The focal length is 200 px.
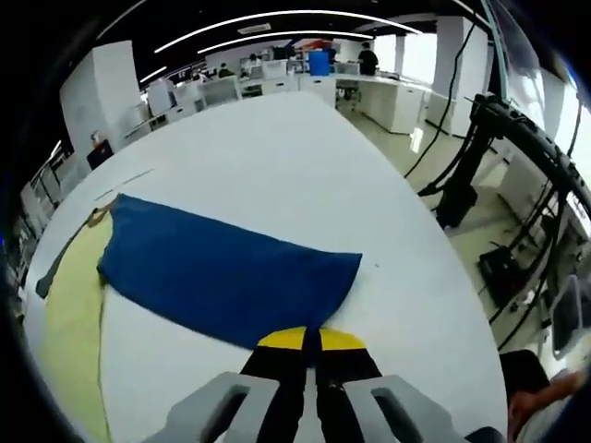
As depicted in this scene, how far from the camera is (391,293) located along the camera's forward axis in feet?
0.443

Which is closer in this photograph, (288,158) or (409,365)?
(409,365)

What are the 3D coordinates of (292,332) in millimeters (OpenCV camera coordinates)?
(-7, 53, 98)

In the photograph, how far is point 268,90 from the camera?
1616 millimetres

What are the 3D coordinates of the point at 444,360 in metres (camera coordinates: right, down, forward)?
(0.105, 0.093, 0.097)

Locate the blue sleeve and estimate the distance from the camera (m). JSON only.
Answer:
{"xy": [226, 272], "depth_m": 0.146}

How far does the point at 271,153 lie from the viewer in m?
0.288

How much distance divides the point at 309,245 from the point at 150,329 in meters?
0.166

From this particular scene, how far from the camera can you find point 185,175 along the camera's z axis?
0.283 m

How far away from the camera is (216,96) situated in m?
1.545

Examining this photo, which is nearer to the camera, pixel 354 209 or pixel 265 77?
pixel 354 209

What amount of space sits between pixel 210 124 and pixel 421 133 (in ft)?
9.858

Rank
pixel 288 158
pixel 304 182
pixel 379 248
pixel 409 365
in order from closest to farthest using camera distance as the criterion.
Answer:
pixel 409 365 → pixel 379 248 → pixel 304 182 → pixel 288 158

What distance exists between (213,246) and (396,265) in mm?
160

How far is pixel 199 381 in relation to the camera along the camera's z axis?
0.320ft

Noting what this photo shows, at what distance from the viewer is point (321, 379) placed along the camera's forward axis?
0.203ft

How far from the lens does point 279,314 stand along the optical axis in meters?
0.125

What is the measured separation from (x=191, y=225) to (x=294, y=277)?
0.422 feet
